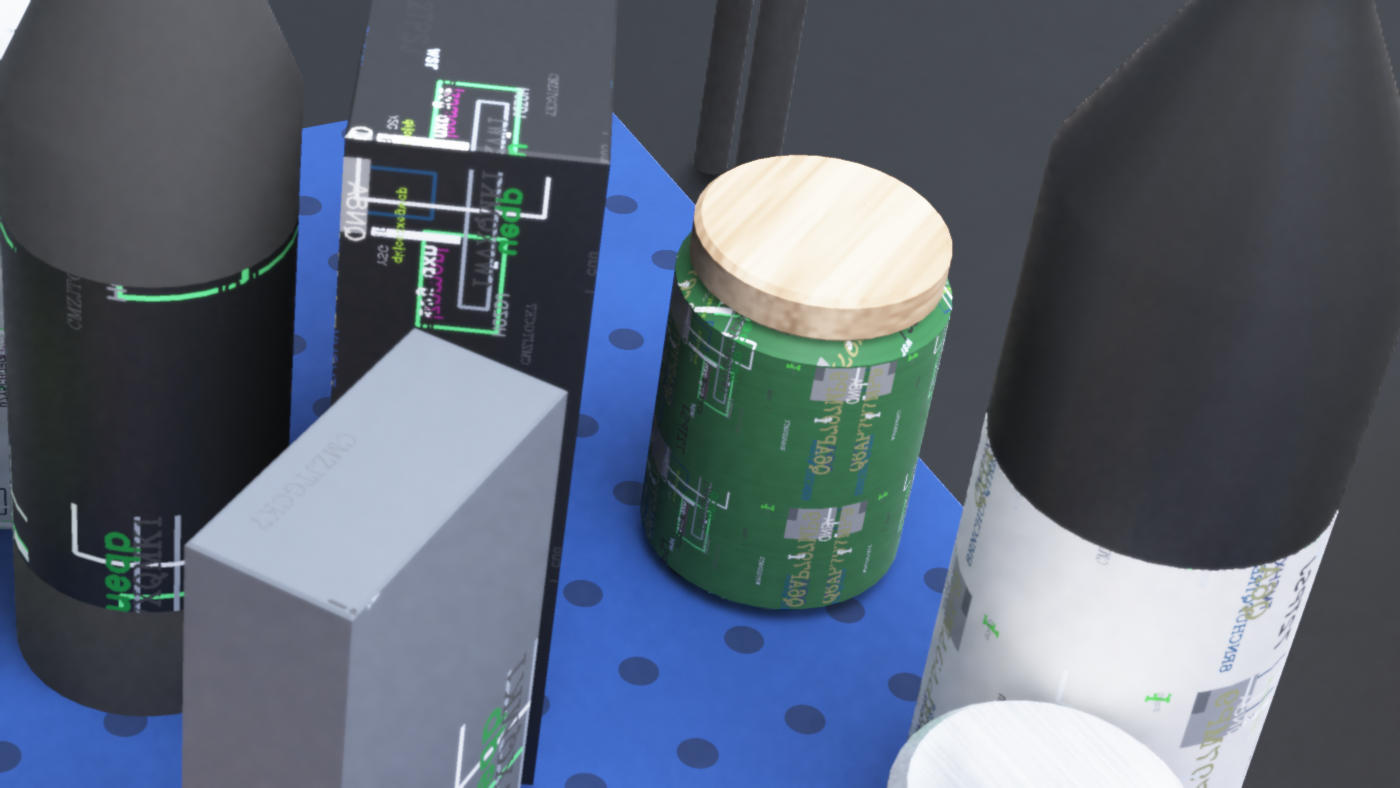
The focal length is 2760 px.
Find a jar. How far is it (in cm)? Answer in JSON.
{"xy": [795, 381], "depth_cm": 78.2}
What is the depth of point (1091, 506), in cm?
63.9
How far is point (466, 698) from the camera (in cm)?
63.7
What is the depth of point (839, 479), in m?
0.806
